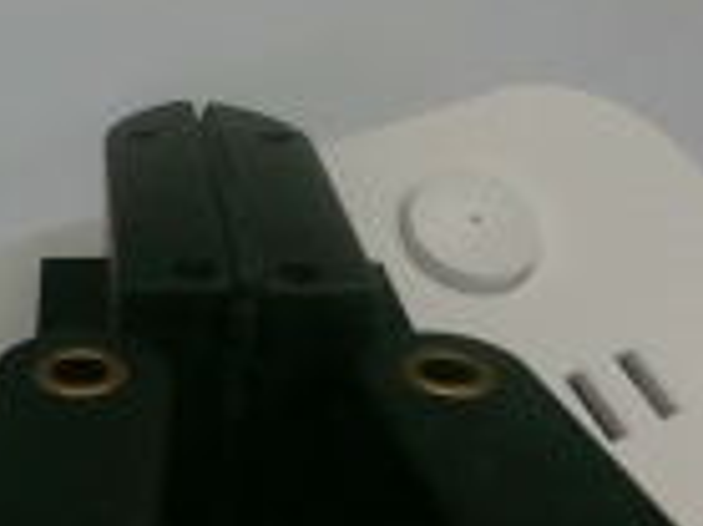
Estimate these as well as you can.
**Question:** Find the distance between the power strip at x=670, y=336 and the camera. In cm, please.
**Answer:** 12.1

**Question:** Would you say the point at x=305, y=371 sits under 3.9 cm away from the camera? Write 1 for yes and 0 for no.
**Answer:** 0

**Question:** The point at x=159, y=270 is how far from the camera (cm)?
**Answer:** 8.1

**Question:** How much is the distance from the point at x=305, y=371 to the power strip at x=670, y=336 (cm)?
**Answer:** 5.2

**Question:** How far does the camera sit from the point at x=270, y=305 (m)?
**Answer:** 0.080

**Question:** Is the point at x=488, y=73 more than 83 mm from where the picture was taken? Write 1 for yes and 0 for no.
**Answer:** 1

